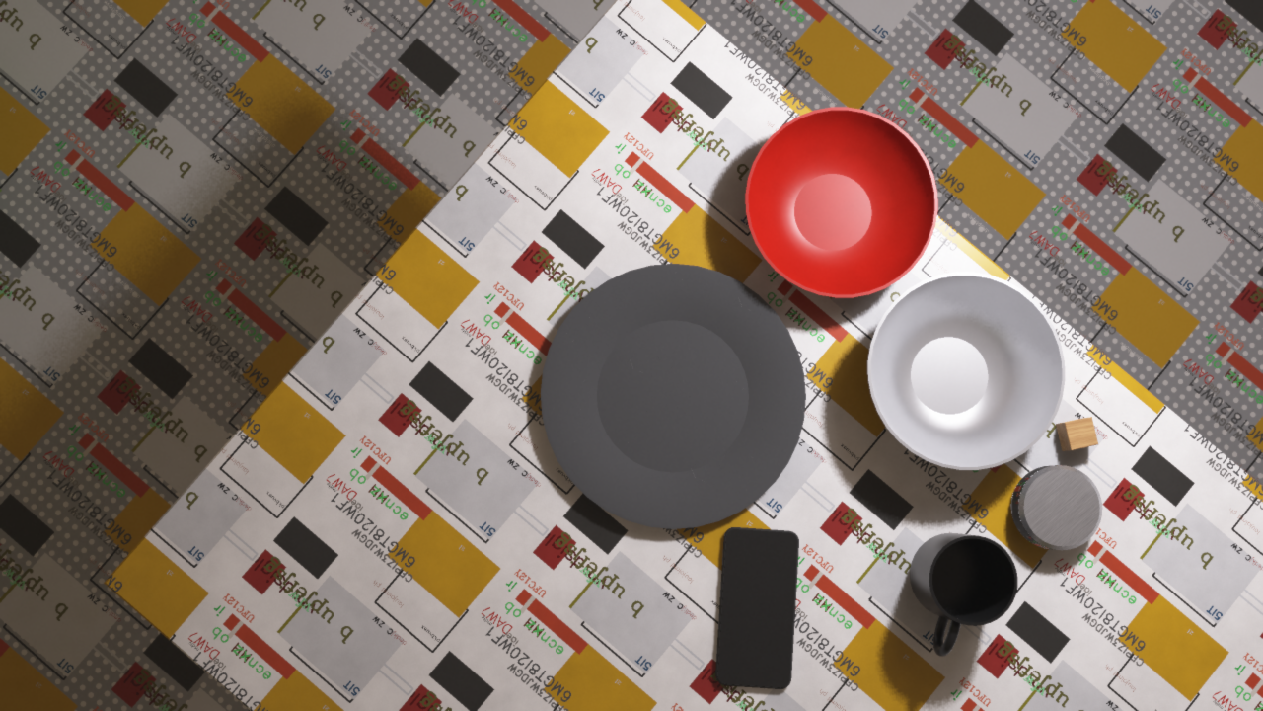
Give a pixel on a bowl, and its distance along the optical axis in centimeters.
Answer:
(842, 201), 150.4 centimeters

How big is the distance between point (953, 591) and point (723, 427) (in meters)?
0.29

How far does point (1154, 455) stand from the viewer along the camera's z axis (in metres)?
1.49

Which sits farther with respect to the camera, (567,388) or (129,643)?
(129,643)

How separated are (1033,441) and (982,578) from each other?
0.16m

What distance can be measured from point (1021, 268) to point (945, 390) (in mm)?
804

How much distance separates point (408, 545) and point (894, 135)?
644mm

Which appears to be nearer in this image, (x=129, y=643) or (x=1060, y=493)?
(x=1060, y=493)

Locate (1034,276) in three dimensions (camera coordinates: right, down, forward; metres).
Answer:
(0.619, -0.122, 2.224)

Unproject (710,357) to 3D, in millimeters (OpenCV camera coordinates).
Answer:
(82, 3, 1485)

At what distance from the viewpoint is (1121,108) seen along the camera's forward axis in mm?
2252

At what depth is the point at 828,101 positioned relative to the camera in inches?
88.19

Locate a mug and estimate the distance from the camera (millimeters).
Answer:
(962, 583), 1471 millimeters

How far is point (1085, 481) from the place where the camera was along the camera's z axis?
145.3cm

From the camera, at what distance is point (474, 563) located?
1.46 m

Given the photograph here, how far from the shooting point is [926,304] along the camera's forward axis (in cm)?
147.1

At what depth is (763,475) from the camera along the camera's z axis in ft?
4.80

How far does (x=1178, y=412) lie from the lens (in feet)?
7.25
